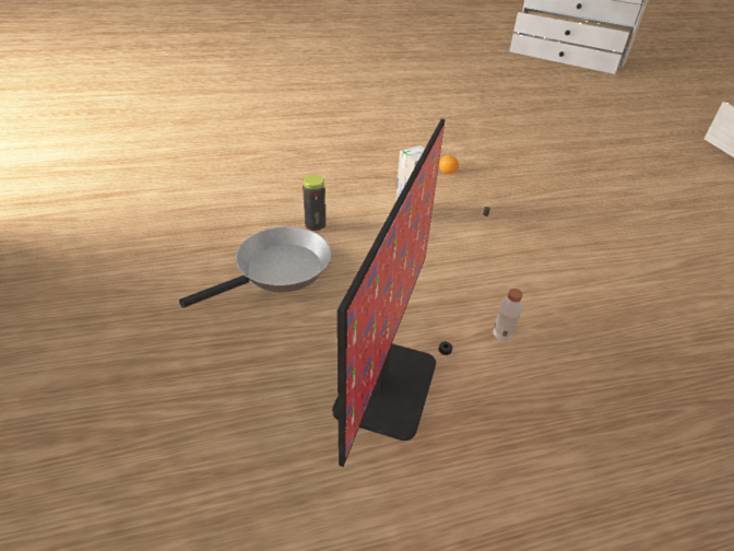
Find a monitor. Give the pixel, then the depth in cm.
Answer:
[381,317], 74.8 cm

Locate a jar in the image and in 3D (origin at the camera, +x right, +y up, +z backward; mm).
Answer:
(315, 202), at (-142, 198, -1356)

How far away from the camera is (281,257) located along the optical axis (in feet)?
4.34

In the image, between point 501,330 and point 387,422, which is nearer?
point 387,422

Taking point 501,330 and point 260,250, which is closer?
point 501,330

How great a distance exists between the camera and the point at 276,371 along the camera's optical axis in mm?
1044

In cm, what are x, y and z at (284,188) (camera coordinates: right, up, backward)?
(-26.4, 27.8, -159.2)

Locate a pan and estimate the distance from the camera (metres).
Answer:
(274,262), 1.304 metres

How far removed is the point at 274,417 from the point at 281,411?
0.02 meters

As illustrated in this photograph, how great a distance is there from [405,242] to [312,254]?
57.8 cm

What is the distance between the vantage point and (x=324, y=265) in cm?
126.4

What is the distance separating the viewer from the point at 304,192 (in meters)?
1.35

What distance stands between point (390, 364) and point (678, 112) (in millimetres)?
2012

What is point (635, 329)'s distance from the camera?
1168 millimetres

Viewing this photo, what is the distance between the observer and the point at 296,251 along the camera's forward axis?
4.403 ft

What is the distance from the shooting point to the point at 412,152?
54.27 inches

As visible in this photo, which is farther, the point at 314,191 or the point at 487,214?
the point at 487,214

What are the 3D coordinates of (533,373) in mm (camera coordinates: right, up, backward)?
(359, -211, -1059)

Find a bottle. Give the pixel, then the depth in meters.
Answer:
[508, 315], 1.076 meters

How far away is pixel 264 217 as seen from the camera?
1.47 meters

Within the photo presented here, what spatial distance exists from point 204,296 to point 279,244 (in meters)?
0.30
